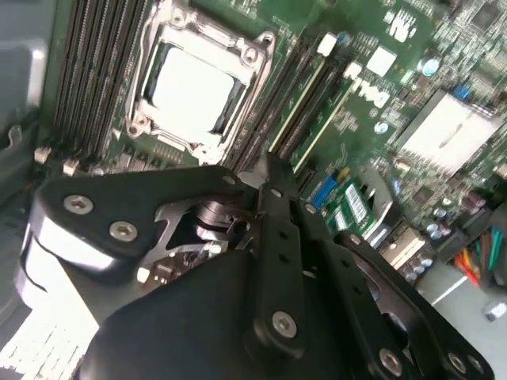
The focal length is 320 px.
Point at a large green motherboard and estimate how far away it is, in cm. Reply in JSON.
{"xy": [405, 55], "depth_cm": 18.7}
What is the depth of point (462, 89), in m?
0.19
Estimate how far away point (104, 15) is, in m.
0.18
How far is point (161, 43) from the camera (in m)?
0.19
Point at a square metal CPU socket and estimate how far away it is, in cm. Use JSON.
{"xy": [207, 73], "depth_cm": 19.1}
